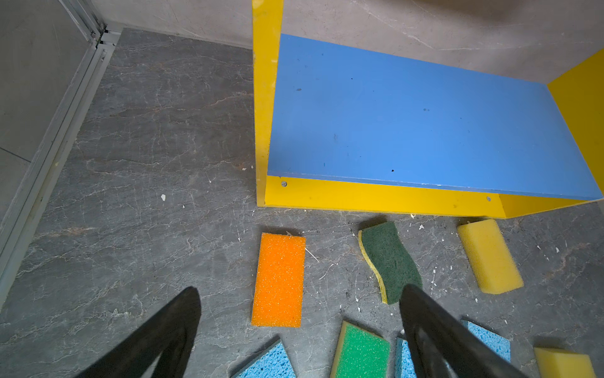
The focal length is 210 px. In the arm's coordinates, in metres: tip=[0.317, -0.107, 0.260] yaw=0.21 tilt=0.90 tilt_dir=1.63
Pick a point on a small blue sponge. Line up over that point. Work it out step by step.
Small blue sponge: at (271, 364)
Where the gripper would land: (271, 287)
Offset right in the image ≈ 0.004 m
Offset up in the image ≈ -0.086 m
Image right, in the arm's axes = (cos(yaw), sin(yaw)) = (cos(0.21), sin(0.21)) = (0.978, 0.208)
Image up, in the arm's axes = (-sin(yaw), cos(yaw)) = (-0.208, 0.978)
Move = offset right × image right + offset up × image up = 0.004 × (0.978, 0.208) + (-0.086) × (-0.208, 0.978) = (0.022, -0.083) m
Goal = tip + move = (0.317, -0.107) + (0.022, -0.083) = (0.339, -0.190) m
Length of the move = √(0.022² + (-0.083)²) = 0.086 m
Lined up before the move (within 0.02 m)? 0.086 ≥ 0.02, so no
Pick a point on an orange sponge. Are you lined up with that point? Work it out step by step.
Orange sponge: at (280, 278)
Where the gripper would land: (271, 287)
Offset right in the image ≈ 0.011 m
Offset up in the image ≈ 0.010 m
Image right, in the arm's axes = (cos(yaw), sin(yaw)) = (cos(0.21), sin(0.21)) = (0.978, 0.208)
Image up, in the arm's axes = (-sin(yaw), cos(yaw)) = (-0.208, 0.978)
Move = offset right × image right + offset up × image up = 0.011 × (0.978, 0.208) + 0.010 × (-0.208, 0.978) = (0.009, 0.012) m
Goal = tip + move = (0.317, -0.107) + (0.009, 0.012) = (0.326, -0.095) m
Length of the move = √(0.009² + 0.012²) = 0.015 m
Lined up (within 0.02 m)? 0.015 < 0.02, so yes
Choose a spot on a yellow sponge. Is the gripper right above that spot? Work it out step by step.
Yellow sponge: at (491, 261)
Where the gripper would land: (271, 287)
Offset right in the image ≈ 0.380 m
Offset up in the image ≈ 0.033 m
Image right, in the arm's axes = (cos(yaw), sin(yaw)) = (cos(0.21), sin(0.21)) = (0.978, 0.208)
Image up, in the arm's axes = (-sin(yaw), cos(yaw)) = (-0.208, 0.978)
Move = offset right × image right + offset up × image up = 0.380 × (0.978, 0.208) + 0.033 × (-0.208, 0.978) = (0.365, 0.111) m
Goal = tip + move = (0.317, -0.107) + (0.365, 0.111) = (0.682, 0.004) m
Length of the move = √(0.365² + 0.111²) = 0.382 m
Lined up (within 0.02 m)? 0.382 ≥ 0.02, so no
